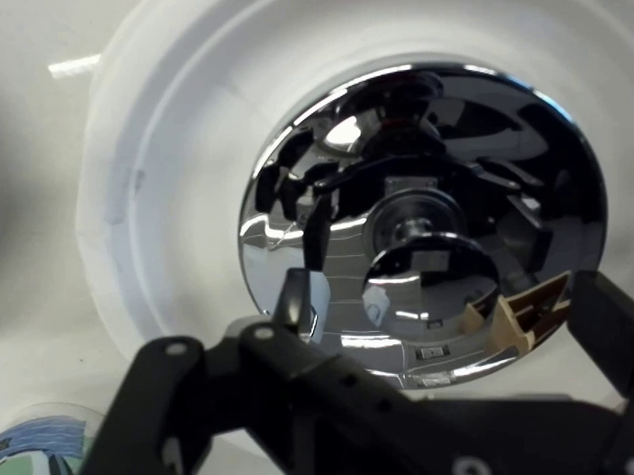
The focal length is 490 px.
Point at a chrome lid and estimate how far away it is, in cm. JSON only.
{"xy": [424, 193], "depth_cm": 17.1}
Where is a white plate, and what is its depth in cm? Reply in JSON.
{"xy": [220, 61], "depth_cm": 14.6}
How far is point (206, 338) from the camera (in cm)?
20.5
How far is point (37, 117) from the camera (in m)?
0.17
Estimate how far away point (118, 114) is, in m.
0.14
